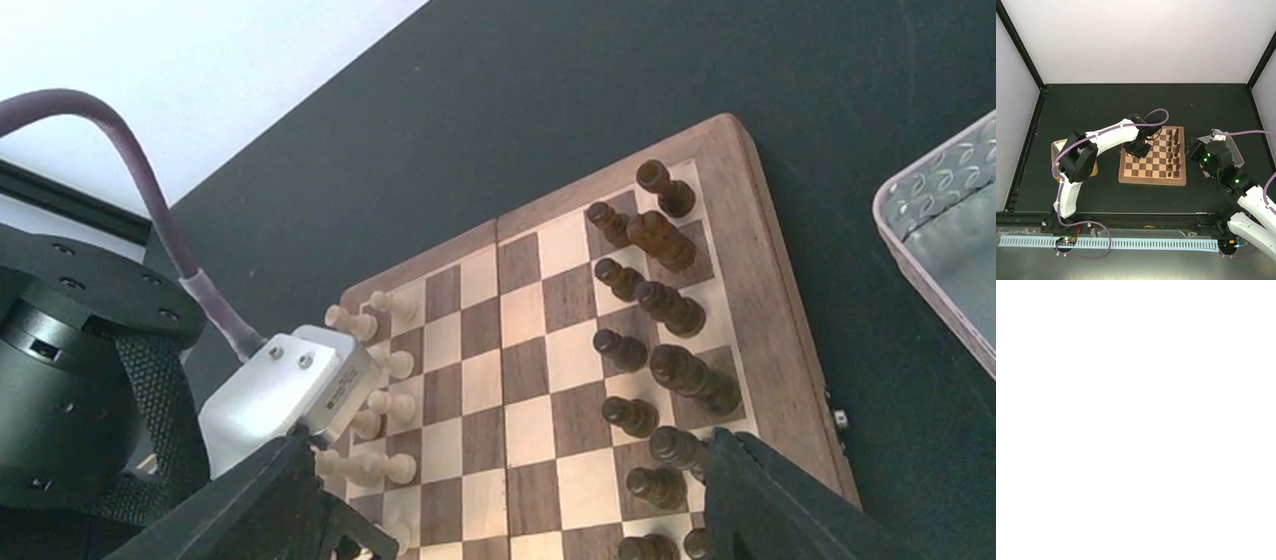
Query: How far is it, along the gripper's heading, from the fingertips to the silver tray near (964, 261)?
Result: 0.144 m.
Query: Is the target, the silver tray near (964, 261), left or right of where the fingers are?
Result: Right.
